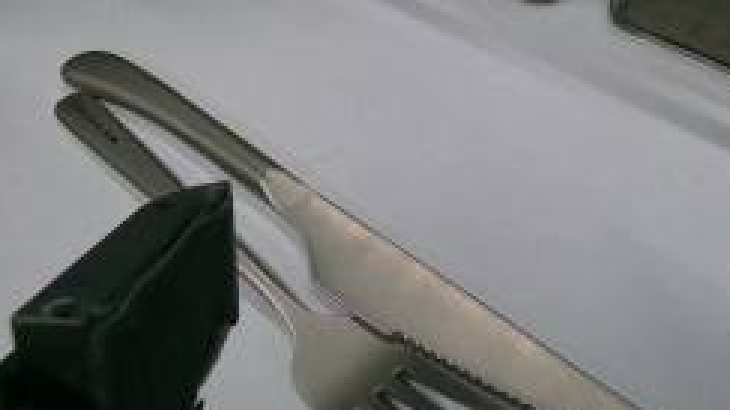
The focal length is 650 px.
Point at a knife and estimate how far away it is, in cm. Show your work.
Location: (417, 309)
Edge pixels: (358, 315), (402, 251)
Apparent span = sqrt((402 - 358)^2 + (315 - 251)^2) = 78 px
Physical span ≈ 2.0 cm
Depth = focal length * physical span / apparent span = 650 * 2.0 / 78 = 16.7 cm
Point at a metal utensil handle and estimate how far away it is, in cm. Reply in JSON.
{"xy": [100, 70], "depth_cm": 22.6}
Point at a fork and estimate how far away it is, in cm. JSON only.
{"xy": [360, 375], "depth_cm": 14.6}
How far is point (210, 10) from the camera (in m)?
0.254
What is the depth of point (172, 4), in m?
0.259
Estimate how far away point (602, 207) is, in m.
0.173
